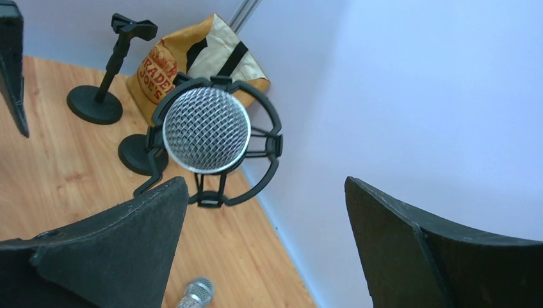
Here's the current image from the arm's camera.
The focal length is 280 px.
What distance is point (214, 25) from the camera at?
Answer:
Close to 73.4 cm.
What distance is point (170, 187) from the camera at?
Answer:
Close to 12.6 cm.
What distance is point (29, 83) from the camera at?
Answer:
Close to 54.9 cm.
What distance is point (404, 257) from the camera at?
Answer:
Close to 8.8 cm.
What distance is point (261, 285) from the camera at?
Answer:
Close to 60.2 cm.
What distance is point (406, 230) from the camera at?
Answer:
Close to 8.7 cm.
